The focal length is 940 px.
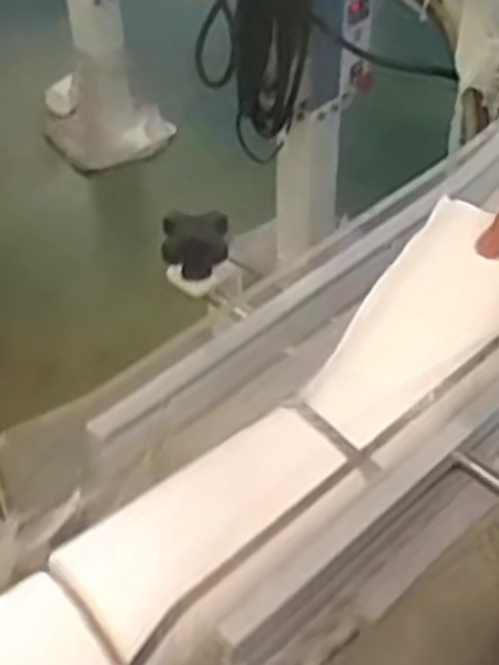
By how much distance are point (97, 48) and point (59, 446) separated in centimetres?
178.3

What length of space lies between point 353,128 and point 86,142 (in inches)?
25.00

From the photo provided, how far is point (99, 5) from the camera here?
79.11 inches

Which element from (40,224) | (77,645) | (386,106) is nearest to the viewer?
(77,645)

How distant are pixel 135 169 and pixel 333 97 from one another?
2.272 feet

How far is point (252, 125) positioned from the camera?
5.289 ft

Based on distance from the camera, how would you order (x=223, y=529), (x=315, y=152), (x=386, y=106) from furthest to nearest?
(x=386, y=106), (x=315, y=152), (x=223, y=529)

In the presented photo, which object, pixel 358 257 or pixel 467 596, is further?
pixel 358 257

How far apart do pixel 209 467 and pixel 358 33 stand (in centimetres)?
127.7

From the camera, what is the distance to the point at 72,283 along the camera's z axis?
216.4 centimetres

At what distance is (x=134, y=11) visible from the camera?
6.683ft

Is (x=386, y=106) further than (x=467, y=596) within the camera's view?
Yes

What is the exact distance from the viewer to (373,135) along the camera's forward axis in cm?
206.8

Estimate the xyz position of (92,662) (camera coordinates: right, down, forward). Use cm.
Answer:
(-6.8, 14.3, 41.5)

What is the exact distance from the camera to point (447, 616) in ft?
1.539

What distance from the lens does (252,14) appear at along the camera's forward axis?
147.2cm

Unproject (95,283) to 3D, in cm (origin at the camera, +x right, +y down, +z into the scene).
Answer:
(-35.4, -11.5, 216.4)

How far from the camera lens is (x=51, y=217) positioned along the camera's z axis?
2.169m

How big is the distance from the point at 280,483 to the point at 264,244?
4.597 ft

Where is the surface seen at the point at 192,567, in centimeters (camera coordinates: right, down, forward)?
(-2.7, 11.0, 44.5)

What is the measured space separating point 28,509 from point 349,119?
166.5cm

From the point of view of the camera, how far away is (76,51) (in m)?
2.104

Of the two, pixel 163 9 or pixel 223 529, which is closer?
pixel 223 529
